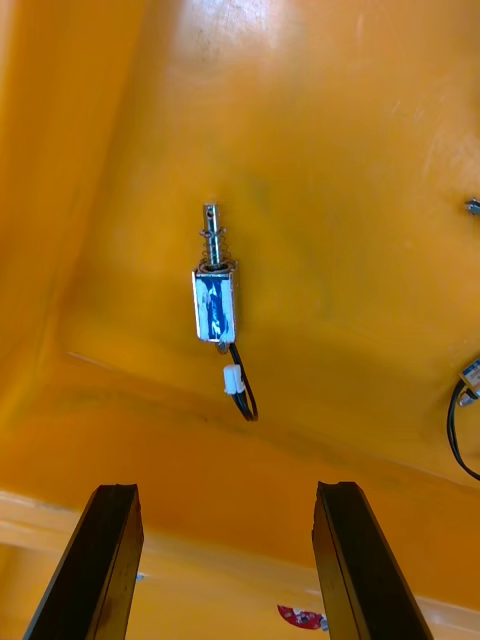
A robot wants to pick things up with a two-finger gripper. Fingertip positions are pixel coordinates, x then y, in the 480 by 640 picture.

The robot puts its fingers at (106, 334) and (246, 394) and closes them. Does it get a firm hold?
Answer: No

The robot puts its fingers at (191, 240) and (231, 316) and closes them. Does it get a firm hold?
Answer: No

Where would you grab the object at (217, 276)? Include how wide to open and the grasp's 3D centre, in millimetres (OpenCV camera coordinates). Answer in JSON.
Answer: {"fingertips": [[166, 280], [264, 280]], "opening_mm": 38, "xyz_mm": [-6, -12, 153]}

